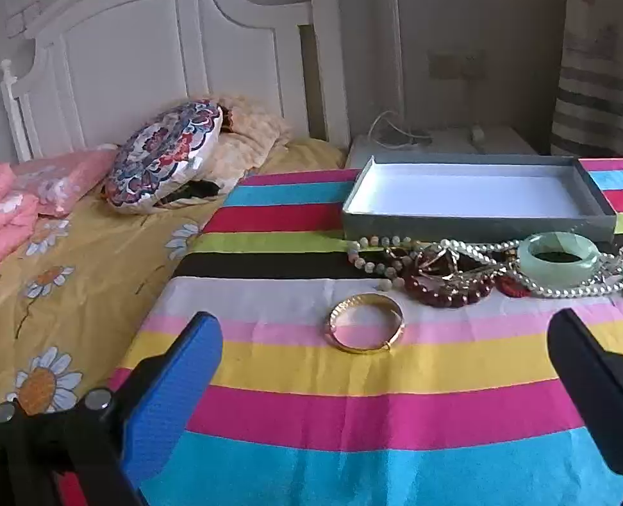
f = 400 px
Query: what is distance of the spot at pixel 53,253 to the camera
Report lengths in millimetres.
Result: 854
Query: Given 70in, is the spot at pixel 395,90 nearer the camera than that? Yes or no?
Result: Yes
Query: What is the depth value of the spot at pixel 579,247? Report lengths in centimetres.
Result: 31.0
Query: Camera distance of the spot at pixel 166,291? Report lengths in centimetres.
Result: 39.3
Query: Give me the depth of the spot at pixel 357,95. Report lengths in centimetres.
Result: 112.4
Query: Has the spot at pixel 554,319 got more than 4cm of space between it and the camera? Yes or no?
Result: Yes
